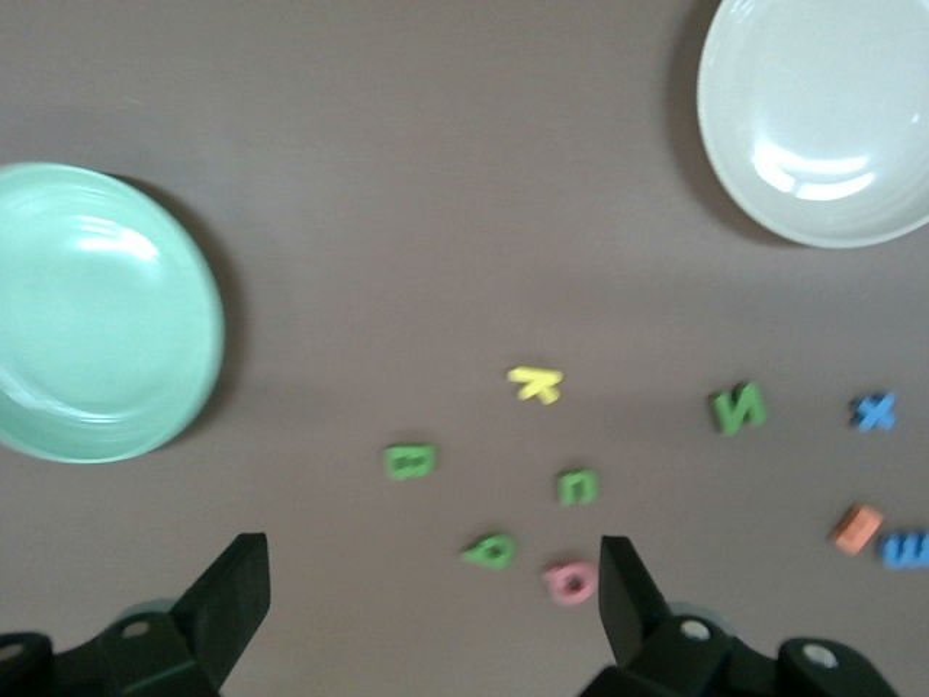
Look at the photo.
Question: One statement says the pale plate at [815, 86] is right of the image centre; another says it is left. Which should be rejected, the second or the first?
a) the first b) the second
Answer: b

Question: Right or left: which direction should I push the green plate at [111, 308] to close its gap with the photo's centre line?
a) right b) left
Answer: a

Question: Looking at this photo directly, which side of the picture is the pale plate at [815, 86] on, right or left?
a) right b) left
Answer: a

